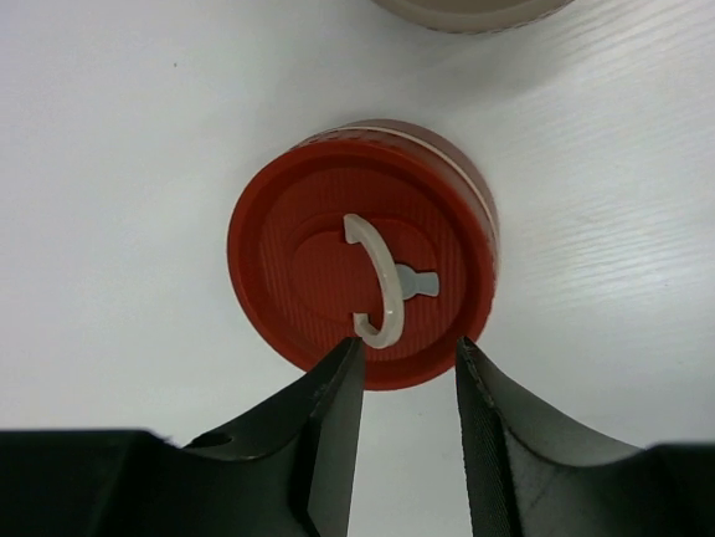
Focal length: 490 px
[request] Work out how far the gripper fingertips are from the white C-shaped handle located at <360, 231>. Measure in inches. Number only.
[reply] 2.2
[request] The glossy red round lid located at <302, 281> sideways from the fingers: how far in inches?
[reply] left 1.8
[request] In this picture, the beige lid located at <453, 10> is left of the gripper or right?
[reply] right
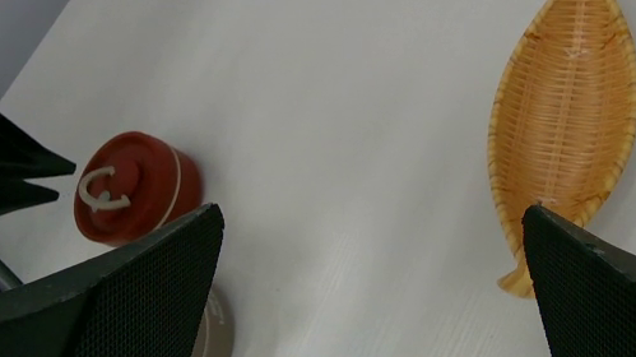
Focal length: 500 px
[request] Work out how far the gripper fingertips are from the red lid located at <129, 184>. Measure in inches. Number only.
[reply] 16.3
[request] The beige round container located at <217, 330> sideways from the fingers: how far in inches?
[reply] left 5.5
[request] In this picture, the white C-shaped handle located at <100, 204> is left of the gripper or right?
[reply] left
